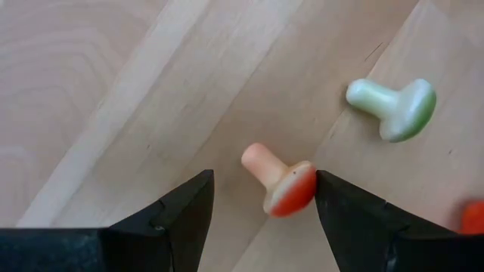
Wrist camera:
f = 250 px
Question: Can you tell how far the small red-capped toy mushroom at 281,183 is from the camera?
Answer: around 9.5cm

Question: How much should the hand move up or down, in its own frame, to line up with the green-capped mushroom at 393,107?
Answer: up 3.3cm

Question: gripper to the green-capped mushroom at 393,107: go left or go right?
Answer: right

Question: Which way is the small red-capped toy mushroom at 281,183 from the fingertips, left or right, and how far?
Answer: right 0.4cm

